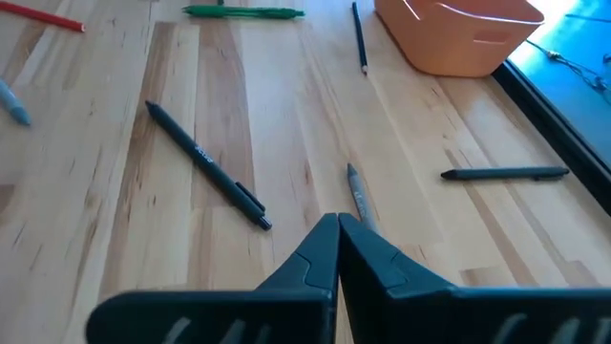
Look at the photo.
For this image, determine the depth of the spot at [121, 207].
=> Roughly 19.2 centimetres.
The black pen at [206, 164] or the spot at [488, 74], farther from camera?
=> The spot at [488, 74], it's more distant.
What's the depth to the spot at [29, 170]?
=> Roughly 19.4 centimetres from the viewpoint.
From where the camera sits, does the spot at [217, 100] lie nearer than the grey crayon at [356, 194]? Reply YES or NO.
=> NO
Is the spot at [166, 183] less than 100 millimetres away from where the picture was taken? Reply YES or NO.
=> NO
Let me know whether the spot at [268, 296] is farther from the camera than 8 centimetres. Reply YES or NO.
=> NO
